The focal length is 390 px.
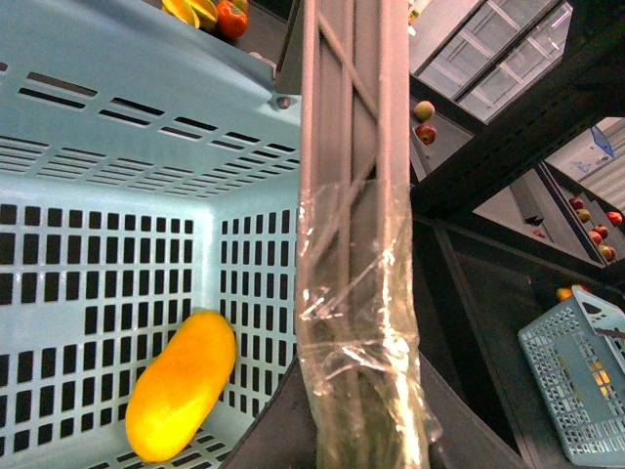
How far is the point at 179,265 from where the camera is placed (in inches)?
13.59

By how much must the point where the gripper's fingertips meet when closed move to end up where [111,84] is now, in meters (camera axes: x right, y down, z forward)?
(-0.086, -0.081, 0.048)

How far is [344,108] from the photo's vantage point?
0.242 feet

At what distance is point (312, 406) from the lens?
6.4 cm

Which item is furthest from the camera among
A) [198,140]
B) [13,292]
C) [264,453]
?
[13,292]

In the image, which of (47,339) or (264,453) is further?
(47,339)

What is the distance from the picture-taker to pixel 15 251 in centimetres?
26.2

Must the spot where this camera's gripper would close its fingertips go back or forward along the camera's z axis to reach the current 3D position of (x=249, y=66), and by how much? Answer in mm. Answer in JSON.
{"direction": "forward", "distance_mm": 57}

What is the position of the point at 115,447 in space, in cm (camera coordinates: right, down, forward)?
(-14.6, 15.4, 28.6)

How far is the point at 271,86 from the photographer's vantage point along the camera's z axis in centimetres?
16.4

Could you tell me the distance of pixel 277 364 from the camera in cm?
30.5

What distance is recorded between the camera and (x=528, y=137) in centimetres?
84.4

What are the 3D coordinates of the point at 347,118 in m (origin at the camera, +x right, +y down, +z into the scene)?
(0.007, -0.023, 0.073)

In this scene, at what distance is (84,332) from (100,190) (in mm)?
109

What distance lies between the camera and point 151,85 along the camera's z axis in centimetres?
15.2

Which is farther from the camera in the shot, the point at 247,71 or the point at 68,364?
the point at 68,364

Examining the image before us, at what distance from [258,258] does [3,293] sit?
176 mm

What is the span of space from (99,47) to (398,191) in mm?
118

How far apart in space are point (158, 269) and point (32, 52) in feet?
0.743

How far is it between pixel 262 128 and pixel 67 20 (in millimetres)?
91

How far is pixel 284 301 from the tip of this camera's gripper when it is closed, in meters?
0.195

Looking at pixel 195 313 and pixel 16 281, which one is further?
pixel 195 313

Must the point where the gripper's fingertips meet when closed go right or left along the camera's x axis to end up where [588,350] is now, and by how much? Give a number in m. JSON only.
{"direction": "right", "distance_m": 0.705}

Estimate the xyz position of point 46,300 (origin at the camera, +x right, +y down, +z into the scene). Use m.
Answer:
(-0.192, 0.044, 0.279)

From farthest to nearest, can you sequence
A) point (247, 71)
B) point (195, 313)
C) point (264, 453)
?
point (195, 313)
point (247, 71)
point (264, 453)

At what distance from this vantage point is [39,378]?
0.886 feet

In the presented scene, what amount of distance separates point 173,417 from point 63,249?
5.75 inches
